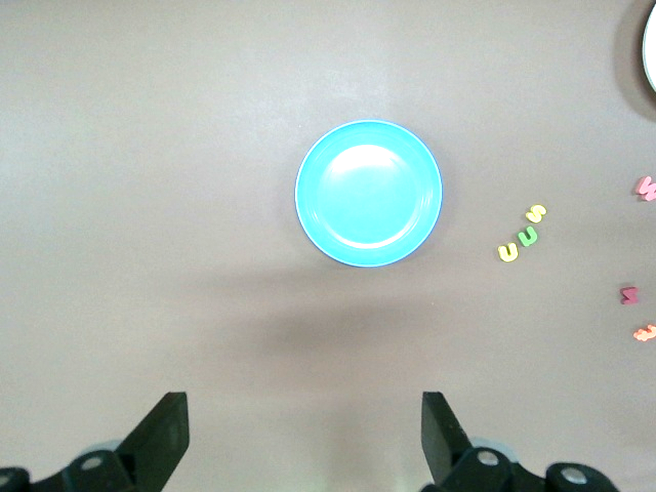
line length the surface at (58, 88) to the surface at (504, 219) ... 25 in
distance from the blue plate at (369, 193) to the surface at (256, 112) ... 7 in
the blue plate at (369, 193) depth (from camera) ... 22 in
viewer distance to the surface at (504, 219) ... 22 in
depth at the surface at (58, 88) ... 21 in
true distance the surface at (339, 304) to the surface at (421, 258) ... 5 in
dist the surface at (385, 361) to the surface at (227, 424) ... 11 in
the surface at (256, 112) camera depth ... 21 in
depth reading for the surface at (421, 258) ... 23 in
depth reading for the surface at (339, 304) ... 23 in
